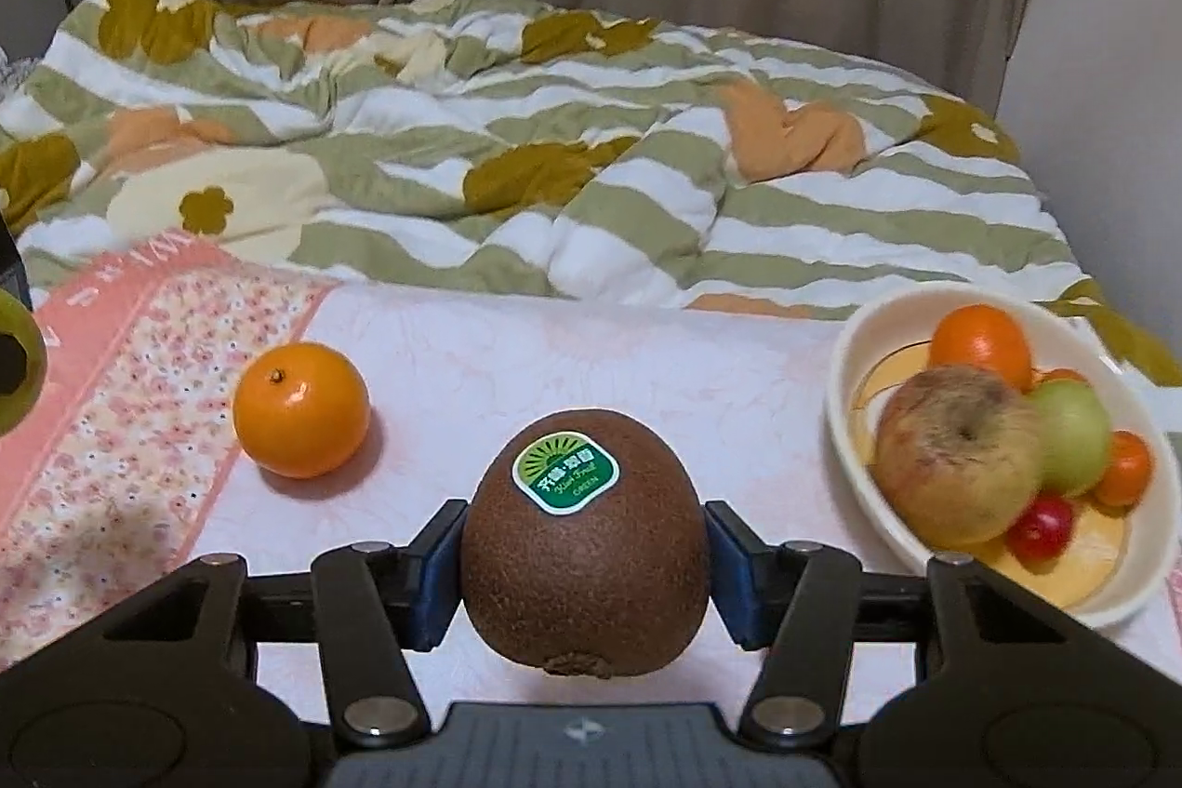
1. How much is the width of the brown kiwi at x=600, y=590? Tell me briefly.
About 43 mm, judging by the image.
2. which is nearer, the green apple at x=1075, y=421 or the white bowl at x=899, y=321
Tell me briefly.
The green apple is nearer.
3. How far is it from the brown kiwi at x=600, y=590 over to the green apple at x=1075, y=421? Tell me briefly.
Looks like 255 mm.
